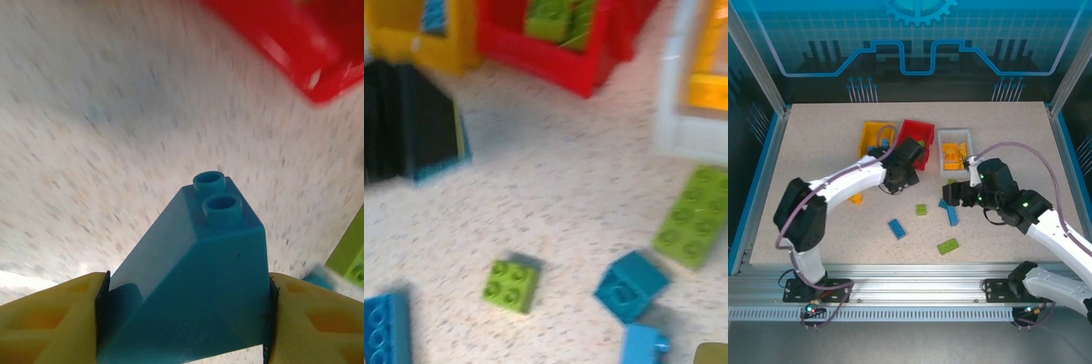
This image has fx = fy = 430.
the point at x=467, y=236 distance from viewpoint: 34.2 cm
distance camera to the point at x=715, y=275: 27.6 cm
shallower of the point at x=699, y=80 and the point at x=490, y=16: the point at x=699, y=80
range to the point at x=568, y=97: 36.3 cm
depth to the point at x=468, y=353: 30.3 cm
